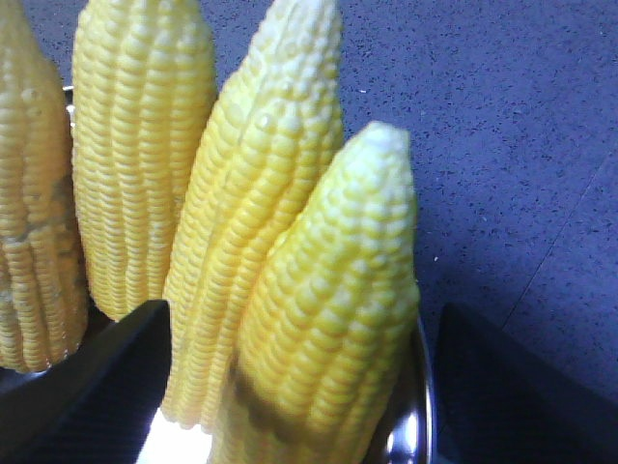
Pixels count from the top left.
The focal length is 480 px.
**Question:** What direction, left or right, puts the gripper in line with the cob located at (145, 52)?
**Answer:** left

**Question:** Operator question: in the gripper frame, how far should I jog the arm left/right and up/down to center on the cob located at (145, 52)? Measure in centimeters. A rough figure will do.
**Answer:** 4 cm left; 7 cm up

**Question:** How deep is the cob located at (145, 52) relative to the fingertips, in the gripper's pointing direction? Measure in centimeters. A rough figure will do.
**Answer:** 4 cm

